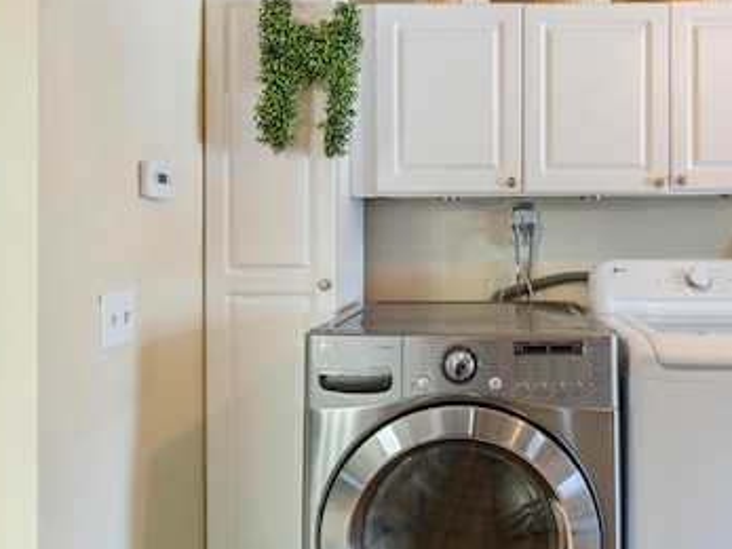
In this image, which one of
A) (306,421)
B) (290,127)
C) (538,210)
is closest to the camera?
(306,421)

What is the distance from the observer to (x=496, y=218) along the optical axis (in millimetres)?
2260

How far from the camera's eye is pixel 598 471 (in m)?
1.34

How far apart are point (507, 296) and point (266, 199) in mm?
930

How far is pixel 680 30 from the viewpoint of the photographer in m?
1.78

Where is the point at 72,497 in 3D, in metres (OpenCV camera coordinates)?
(-0.56, 0.44, 1.39)

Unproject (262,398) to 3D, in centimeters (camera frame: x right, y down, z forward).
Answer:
(-28, 35, 191)

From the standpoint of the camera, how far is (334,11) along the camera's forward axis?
1.79m

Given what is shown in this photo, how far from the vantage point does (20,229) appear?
4.12ft

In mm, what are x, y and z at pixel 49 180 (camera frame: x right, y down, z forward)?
(-573, -180, 1278)

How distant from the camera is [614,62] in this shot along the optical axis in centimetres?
183

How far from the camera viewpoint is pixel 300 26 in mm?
1782

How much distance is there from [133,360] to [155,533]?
1.51 feet

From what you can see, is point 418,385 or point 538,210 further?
point 538,210

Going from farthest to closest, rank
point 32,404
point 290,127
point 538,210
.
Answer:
point 538,210 → point 290,127 → point 32,404

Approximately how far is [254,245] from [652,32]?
1391 millimetres

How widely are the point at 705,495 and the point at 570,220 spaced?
3.80 ft

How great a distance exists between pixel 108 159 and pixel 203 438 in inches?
34.6

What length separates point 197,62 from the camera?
185 cm

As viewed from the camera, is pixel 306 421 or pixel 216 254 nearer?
pixel 306 421

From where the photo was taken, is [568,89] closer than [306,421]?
No

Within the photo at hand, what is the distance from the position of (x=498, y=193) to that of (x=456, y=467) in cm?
90

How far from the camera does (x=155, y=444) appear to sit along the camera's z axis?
170 cm
